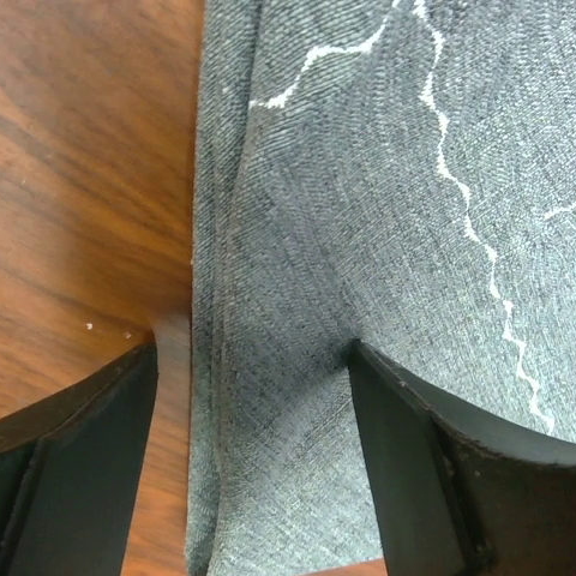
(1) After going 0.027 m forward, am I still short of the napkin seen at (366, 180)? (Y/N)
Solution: N
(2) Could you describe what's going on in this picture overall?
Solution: A piece of grey fabric with thin, jagged white lines lies on a brown surface with a wood-grain look. Two dark gripper fingers reach in from the bottom of the view, one over the cloth and the other beside its left edge.
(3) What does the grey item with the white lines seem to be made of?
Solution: It seems to be made of woven fabric.
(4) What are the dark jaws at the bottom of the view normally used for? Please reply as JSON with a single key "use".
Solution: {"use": "gripping and picking up objects"}
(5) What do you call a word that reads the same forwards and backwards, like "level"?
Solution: A word that reads the same in both directions is called a palindrome.
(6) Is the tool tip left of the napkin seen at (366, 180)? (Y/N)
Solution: Y
